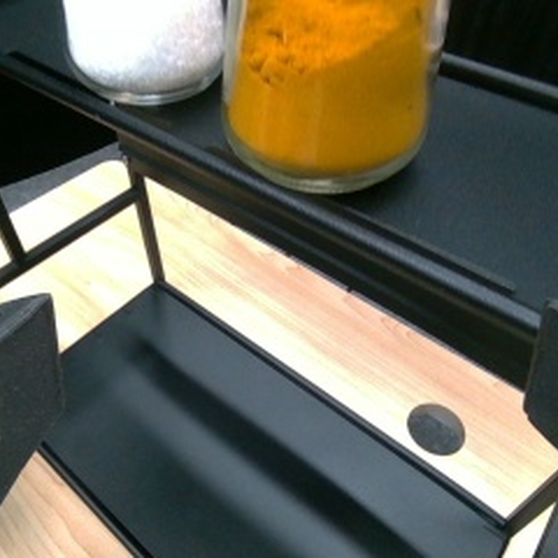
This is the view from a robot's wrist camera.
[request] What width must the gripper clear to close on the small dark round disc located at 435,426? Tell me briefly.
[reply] About 4.7 cm, judging by the image.
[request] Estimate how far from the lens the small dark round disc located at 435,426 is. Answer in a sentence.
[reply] Its depth is about 41.8 cm.
